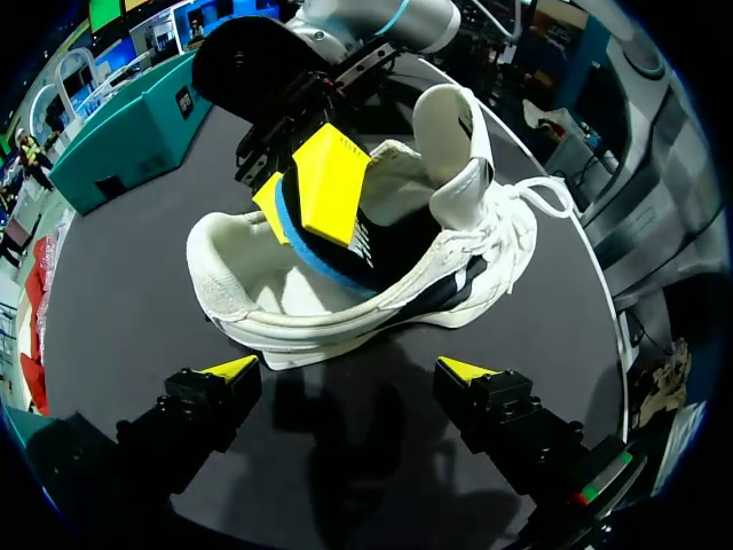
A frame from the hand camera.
Prompt: Distance of the insole @ column 321, row 262 from the lens?
Response: 8.7 centimeters

Prompt: the sneaker @ column 286, row 325 vs the surface at column 513, row 217, which is further away
Response: the surface at column 513, row 217

Prompt: For this image, is the surface at column 415, row 284 less than 5 centimeters away from the camera? True or false?
Response: false

Prompt: Under 30 centimeters from the camera, the surface at column 472, row 293? True or false?
Response: true

Prompt: Estimate the camera's range to the surface at column 560, row 283.
Response: 22.3 centimeters

Prompt: How much distance lies between the sneaker @ column 286, row 325 and the insole @ column 321, row 262, point to point?
Response: 4.1 centimeters

Prompt: i need the depth for the surface at column 338, row 165
Response: 7.9 centimeters

Prompt: Given the surface at column 150, row 292 and the surface at column 519, row 399, return the one closer to the camera.
Response: the surface at column 519, row 399

